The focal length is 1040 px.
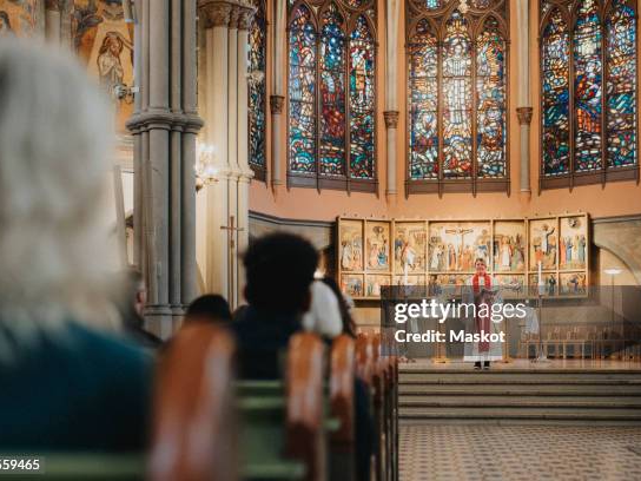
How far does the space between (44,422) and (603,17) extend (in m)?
24.7

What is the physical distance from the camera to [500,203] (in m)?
25.1

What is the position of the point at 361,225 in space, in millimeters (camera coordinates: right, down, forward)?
(925, -335, 23770)

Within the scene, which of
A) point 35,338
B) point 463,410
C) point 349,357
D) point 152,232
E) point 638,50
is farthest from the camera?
point 638,50

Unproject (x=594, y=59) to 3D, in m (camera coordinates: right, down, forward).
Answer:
(6.39, -4.22, 24.39)

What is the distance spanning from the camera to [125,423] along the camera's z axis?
1.09 m

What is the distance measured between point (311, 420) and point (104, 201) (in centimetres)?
38

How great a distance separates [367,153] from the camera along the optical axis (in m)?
25.5

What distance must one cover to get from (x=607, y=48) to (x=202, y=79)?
10.2m

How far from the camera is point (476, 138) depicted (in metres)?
25.6

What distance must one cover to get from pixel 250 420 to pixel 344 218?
2175 cm

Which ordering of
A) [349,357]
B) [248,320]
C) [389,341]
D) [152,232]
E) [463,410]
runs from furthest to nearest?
[389,341] → [463,410] → [152,232] → [248,320] → [349,357]

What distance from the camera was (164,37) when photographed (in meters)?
11.7

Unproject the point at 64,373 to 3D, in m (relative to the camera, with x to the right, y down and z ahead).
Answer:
(-0.27, 0.14, 1.10)

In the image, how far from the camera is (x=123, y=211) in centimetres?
927

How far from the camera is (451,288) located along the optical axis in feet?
64.3

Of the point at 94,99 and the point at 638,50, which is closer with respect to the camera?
the point at 94,99

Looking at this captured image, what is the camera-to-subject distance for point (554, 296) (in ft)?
71.5

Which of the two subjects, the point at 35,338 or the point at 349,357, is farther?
the point at 349,357

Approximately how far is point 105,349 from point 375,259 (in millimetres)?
22799

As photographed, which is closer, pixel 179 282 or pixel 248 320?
pixel 248 320

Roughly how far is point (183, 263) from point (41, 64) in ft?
34.9

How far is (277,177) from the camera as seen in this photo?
2348 cm
